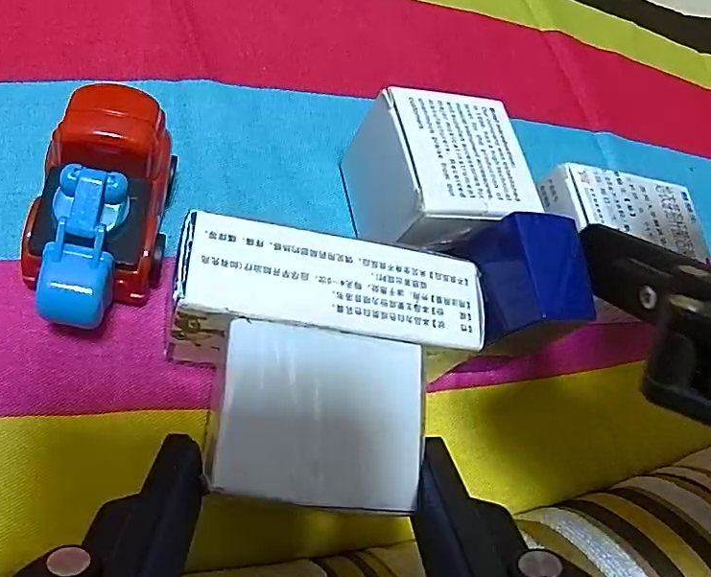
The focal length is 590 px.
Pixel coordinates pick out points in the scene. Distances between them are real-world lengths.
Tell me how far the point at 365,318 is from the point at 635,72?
263mm

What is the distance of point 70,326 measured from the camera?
0.120 m

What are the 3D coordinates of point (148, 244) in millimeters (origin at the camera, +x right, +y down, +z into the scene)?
(-48, -10, 132)

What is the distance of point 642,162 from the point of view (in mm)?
255

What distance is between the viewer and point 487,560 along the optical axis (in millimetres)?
78

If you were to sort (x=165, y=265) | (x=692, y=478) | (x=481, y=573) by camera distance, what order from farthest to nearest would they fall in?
(x=692, y=478) > (x=165, y=265) > (x=481, y=573)

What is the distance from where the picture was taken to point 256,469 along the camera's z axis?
0.316 feet

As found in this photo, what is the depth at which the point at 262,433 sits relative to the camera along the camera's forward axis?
9.9 centimetres

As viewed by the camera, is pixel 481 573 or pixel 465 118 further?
pixel 465 118

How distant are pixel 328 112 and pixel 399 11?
7.6 cm

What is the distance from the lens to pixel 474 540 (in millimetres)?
83

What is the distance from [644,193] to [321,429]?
0.137 meters

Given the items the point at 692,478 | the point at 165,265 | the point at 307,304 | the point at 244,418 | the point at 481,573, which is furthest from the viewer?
the point at 692,478

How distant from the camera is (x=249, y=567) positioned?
126mm

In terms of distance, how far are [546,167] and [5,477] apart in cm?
20.9

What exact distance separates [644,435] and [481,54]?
0.547 ft

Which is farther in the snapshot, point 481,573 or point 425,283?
point 425,283

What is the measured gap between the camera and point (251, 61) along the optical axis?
189 millimetres

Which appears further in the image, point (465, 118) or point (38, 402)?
point (465, 118)

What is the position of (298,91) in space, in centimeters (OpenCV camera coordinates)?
(-1.8, -6.6, 19.1)

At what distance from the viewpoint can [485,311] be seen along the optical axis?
14.2 cm

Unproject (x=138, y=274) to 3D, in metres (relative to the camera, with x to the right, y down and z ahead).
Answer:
(-0.050, -0.003, 0.131)

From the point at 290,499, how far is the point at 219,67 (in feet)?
0.471
